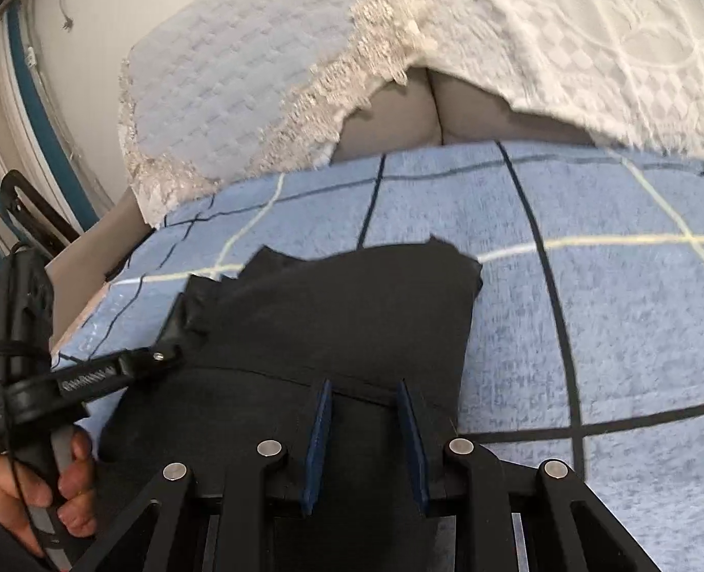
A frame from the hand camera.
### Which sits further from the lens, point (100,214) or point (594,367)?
Point (100,214)

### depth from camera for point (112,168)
About 111.0 cm

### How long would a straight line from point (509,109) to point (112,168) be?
About 159.5 cm

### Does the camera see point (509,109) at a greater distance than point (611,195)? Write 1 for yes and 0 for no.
1

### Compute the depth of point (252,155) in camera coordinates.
About 49.8 cm

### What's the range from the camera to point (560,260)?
About 19.7 cm

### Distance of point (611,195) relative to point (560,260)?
About 12.9 cm

